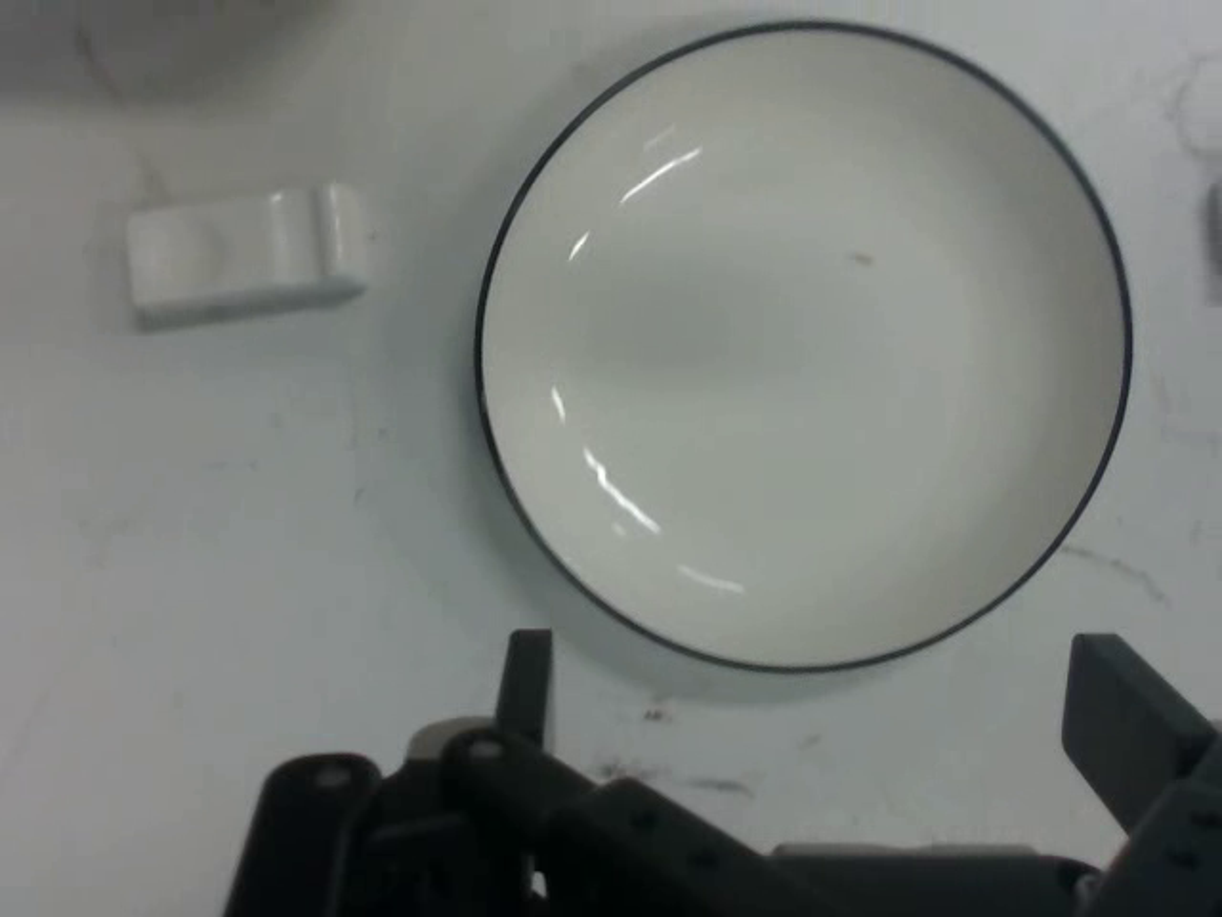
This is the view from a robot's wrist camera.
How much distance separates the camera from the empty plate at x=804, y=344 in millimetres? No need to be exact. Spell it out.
Three hundred forty-six millimetres
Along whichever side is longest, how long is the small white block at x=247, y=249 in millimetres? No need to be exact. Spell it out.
Seventy-four millimetres
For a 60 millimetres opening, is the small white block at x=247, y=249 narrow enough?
Yes
